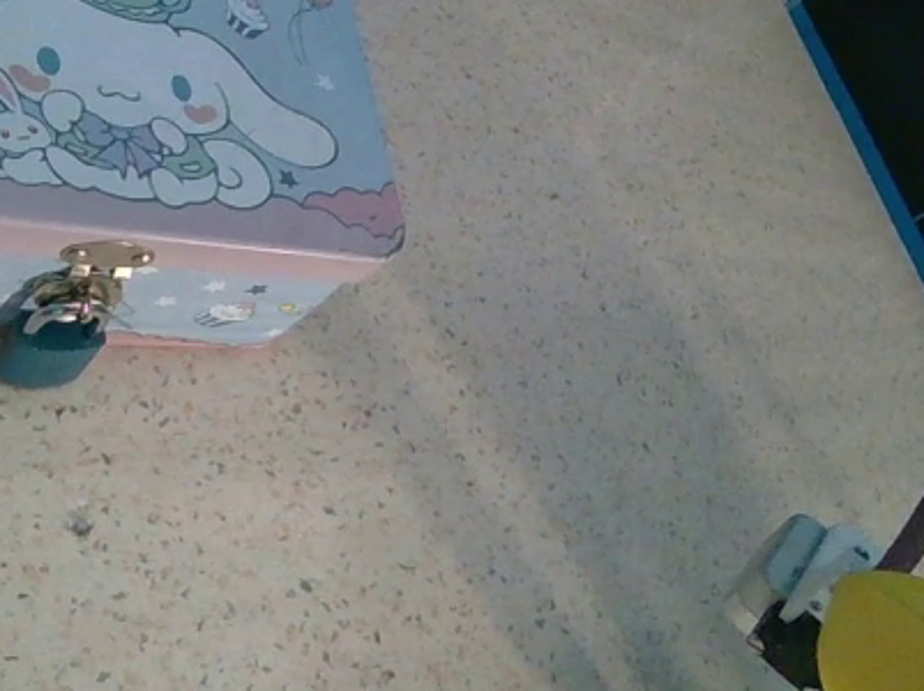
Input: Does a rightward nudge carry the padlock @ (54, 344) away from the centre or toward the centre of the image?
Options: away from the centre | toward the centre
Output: toward the centre
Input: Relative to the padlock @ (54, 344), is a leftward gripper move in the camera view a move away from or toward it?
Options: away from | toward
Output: toward
